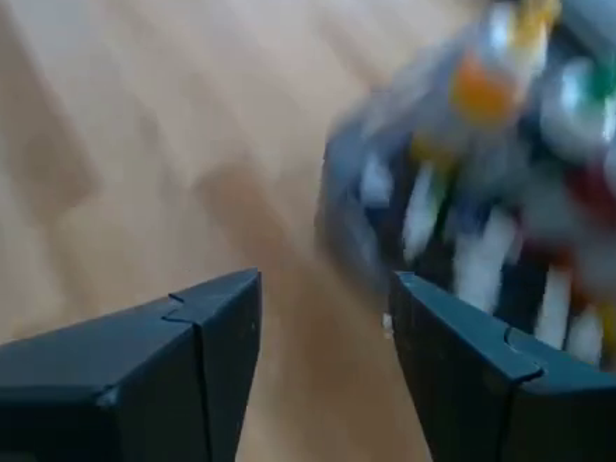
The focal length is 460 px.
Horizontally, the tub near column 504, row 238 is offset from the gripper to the right.
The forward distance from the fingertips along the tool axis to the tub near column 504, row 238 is 13.7 centimeters.
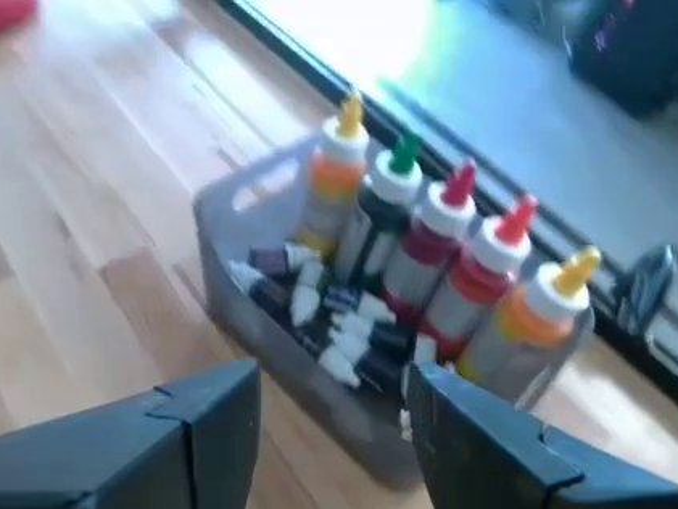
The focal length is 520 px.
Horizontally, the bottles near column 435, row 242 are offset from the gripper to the right.
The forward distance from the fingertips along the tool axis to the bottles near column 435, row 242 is 18.9 centimeters.
